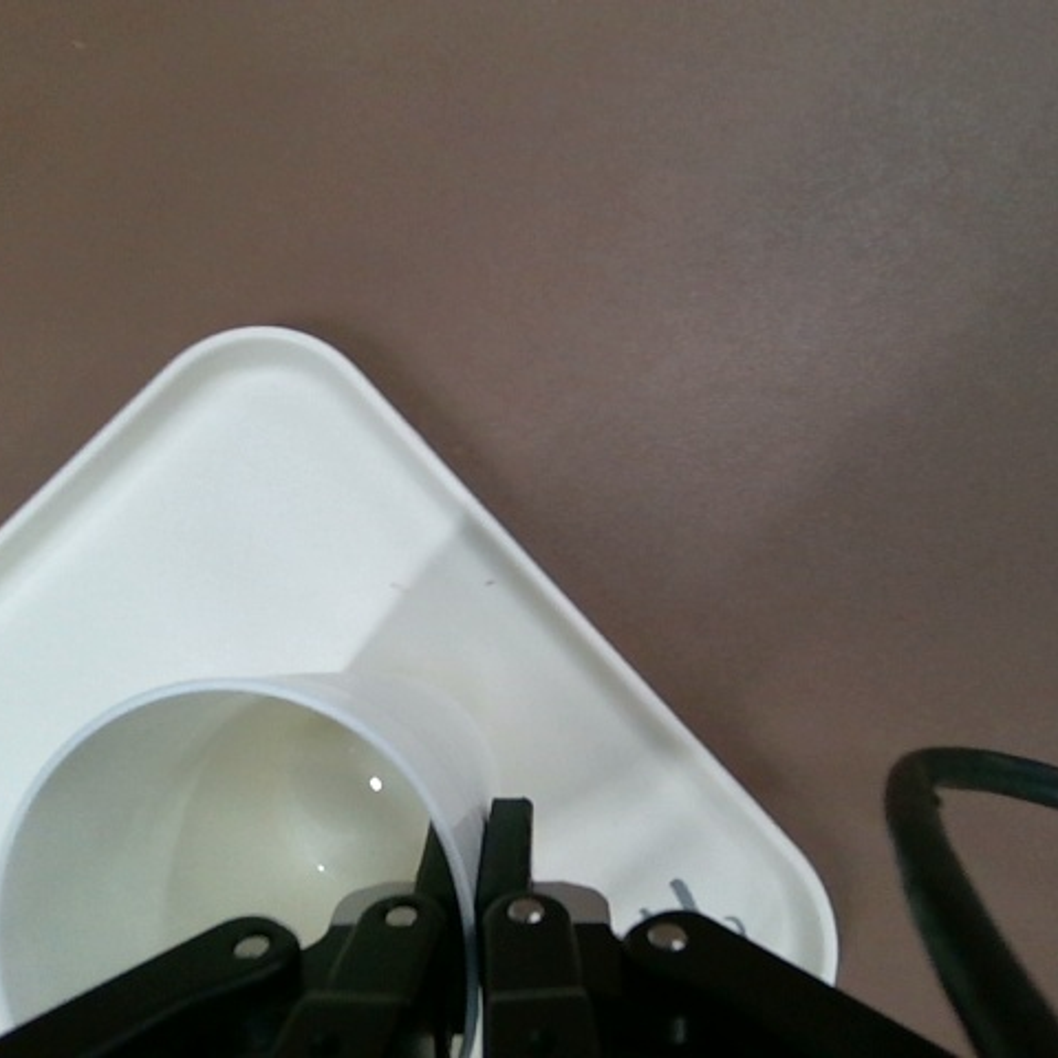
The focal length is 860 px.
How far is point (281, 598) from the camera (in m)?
0.221
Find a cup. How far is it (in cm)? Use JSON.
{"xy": [212, 803], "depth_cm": 18.9}
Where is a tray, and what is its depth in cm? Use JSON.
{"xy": [256, 523], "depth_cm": 22.1}
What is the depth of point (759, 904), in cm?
20.8
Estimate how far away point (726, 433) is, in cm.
21.6
